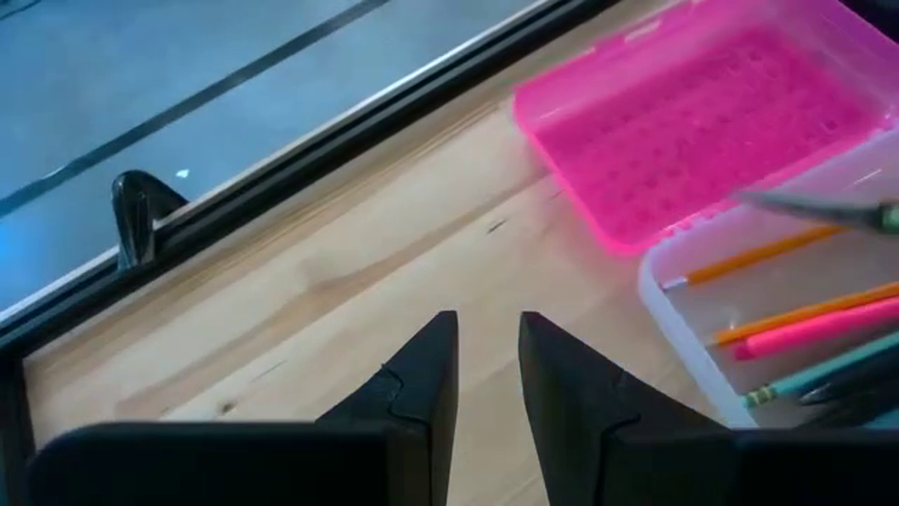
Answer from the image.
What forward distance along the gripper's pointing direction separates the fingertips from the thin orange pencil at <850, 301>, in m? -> 0.120 m
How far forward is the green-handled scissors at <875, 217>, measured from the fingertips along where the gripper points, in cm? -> 15.2 cm
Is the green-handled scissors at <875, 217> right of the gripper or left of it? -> right
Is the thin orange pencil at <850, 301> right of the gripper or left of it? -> right
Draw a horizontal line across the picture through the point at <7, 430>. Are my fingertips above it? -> yes
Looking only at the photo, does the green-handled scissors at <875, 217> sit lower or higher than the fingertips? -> higher
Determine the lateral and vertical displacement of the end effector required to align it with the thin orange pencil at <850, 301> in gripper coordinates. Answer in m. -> 0.200 m to the right, 0.048 m down
